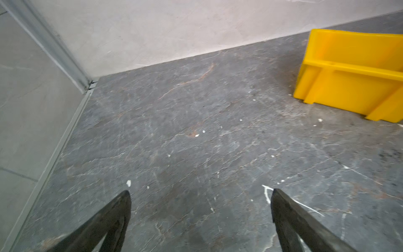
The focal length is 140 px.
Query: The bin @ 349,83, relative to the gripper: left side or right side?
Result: right
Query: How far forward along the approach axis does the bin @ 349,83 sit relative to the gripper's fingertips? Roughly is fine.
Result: 15 cm
